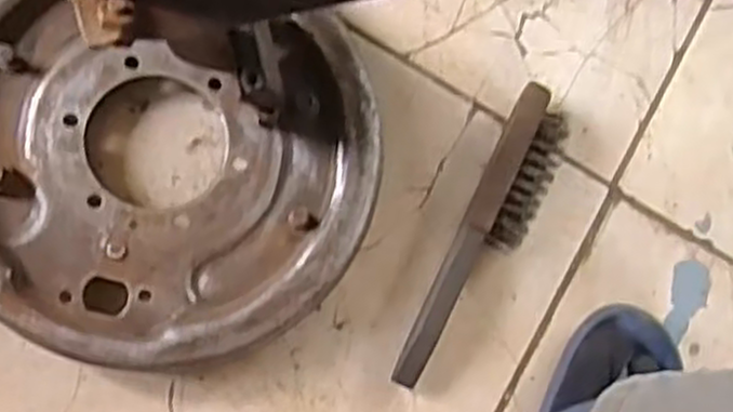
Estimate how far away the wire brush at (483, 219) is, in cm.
63.0
